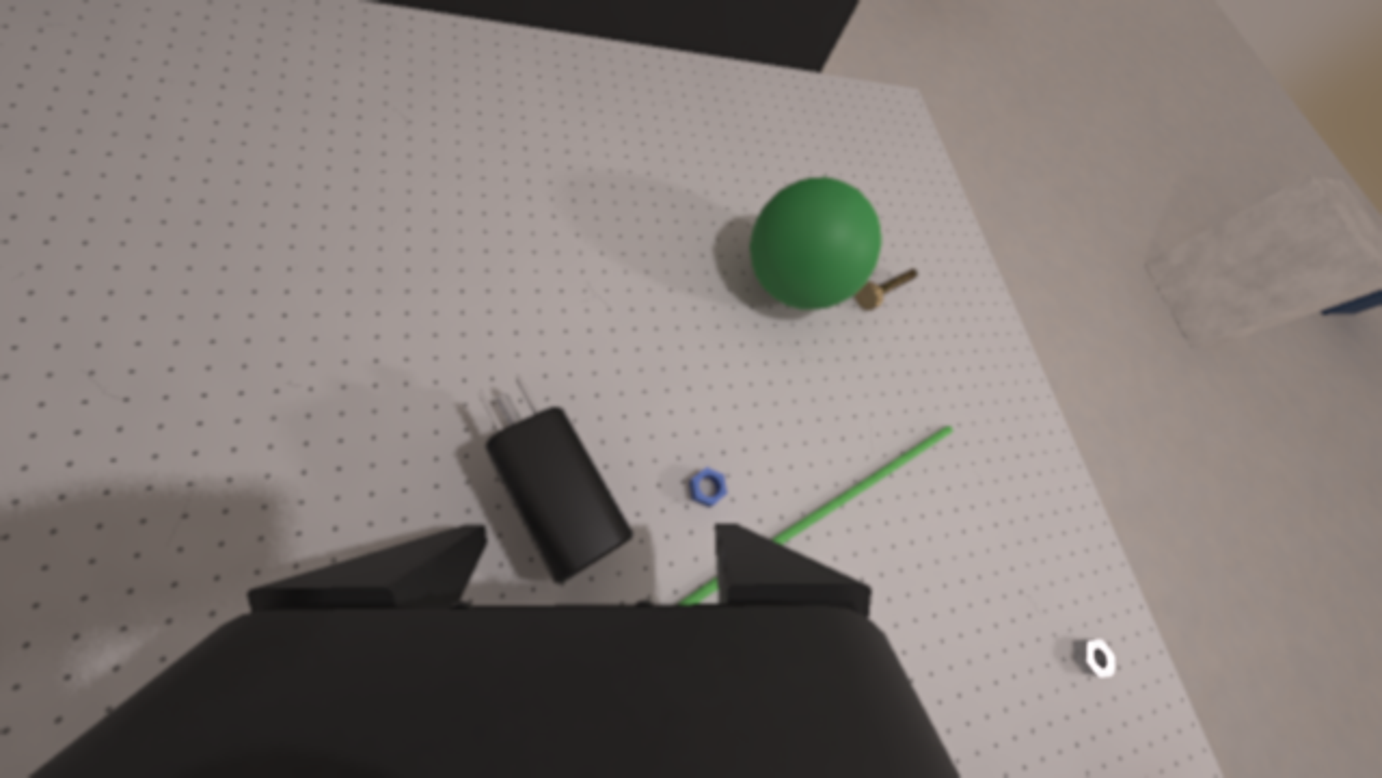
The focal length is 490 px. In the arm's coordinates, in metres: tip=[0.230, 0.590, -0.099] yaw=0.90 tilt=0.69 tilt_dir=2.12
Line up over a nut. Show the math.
Nut: pixel (715, 480)
Where the gripper would land, going straight down: (600, 533)
Gap right in the image: about 0.048 m
Gap up in the image: about 0.024 m
Image right, in the arm's axes = (cos(yaw), sin(yaw)) = (cos(0.90), sin(0.90)) = (0.622, 0.783)
Image up, in the arm's axes = (-sin(yaw), cos(yaw)) = (-0.783, 0.622)
Move = gap right * image right + gap up * image up = 0.048 * (0.622, 0.783) + 0.024 * (-0.783, 0.622) = (0.011, 0.053) m
Target = tip + move = (0.230, 0.590) + (0.011, 0.053) = (0.241, 0.643) m
Distance to move = sqrt(0.011^2 + 0.053^2) = 0.054 m
Lined up before the move (within 0.02 m)? 0.054 >= 0.02, so no
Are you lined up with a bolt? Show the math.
Bolt: pixel (875, 292)
Where the gripper would land, going straight down: (600, 533)
Gap right in the image: about 0.129 m
Gap up in the image: about 0.118 m
Image right, in the arm's axes = (cos(yaw), sin(yaw)) = (cos(0.90), sin(0.90)) = (0.622, 0.783)
Image up, in the arm's axes = (-sin(yaw), cos(yaw)) = (-0.783, 0.622)
Move = gap right * image right + gap up * image up = 0.129 * (0.622, 0.783) + 0.118 * (-0.783, 0.622) = (-0.012, 0.174) m
Target = tip + move = (0.230, 0.590) + (-0.012, 0.174) = (0.218, 0.764) m
Distance to move = sqrt((-0.012)^2 + 0.174^2) = 0.174 m
Lined up (within 0.02 m)? 0.174 >= 0.02, so no
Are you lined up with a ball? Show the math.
Ball: pixel (815, 243)
Where the gripper would land, going straight down: (600, 533)
Gap right in the image: about 0.075 m
Gap up in the image: about 0.109 m
Image right, in the arm's axes = (cos(yaw), sin(yaw)) = (cos(0.90), sin(0.90)) = (0.622, 0.783)
Image up, in the arm's axes = (-sin(yaw), cos(yaw)) = (-0.783, 0.622)
Move = gap right * image right + gap up * image up = 0.075 * (0.622, 0.783) + 0.109 * (-0.783, 0.622) = (-0.039, 0.127) m
Target = tip + move = (0.230, 0.590) + (-0.039, 0.127) = (0.191, 0.717) m
Distance to move = sqrt((-0.039)^2 + 0.127^2) = 0.133 m
Lined up (within 0.02 m)? 0.133 >= 0.02, so no
